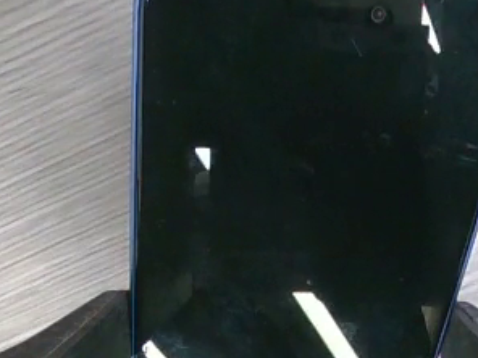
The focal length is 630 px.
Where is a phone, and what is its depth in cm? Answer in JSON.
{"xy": [325, 99], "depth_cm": 12.4}
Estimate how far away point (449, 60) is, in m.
0.12
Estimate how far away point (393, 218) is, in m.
0.13
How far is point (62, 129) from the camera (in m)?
0.21
